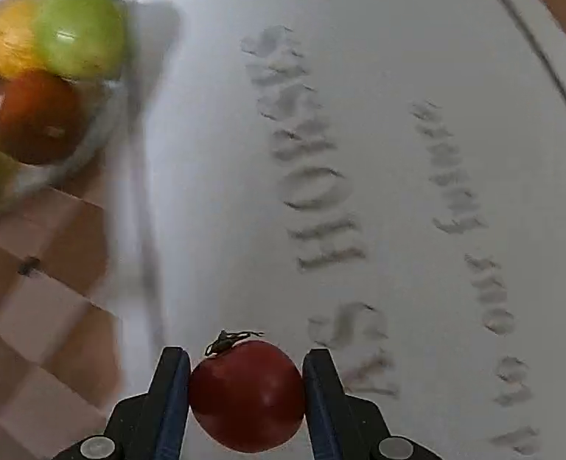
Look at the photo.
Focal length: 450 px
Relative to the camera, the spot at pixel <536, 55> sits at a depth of 19.4 cm.
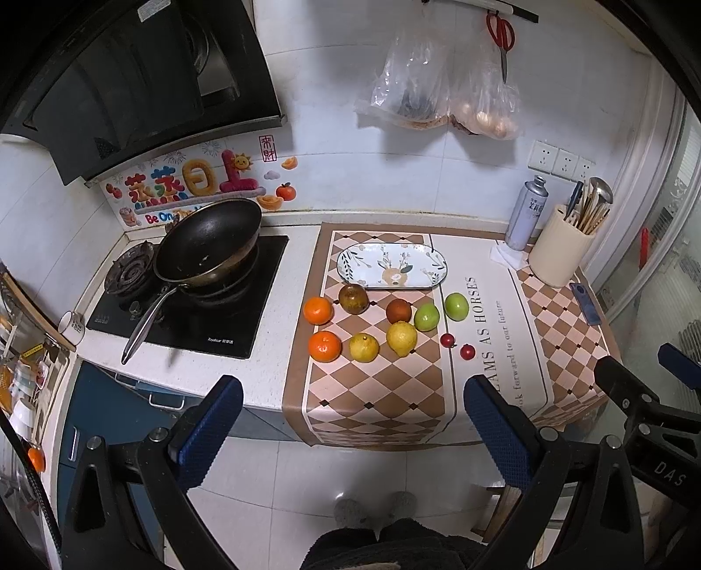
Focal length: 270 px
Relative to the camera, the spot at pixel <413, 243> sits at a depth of 73.4 cm.
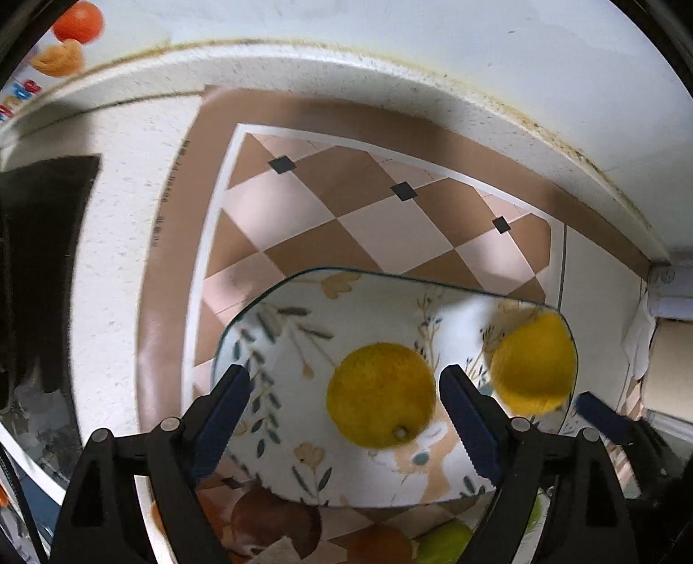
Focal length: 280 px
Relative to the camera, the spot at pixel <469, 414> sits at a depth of 8.1 cm.
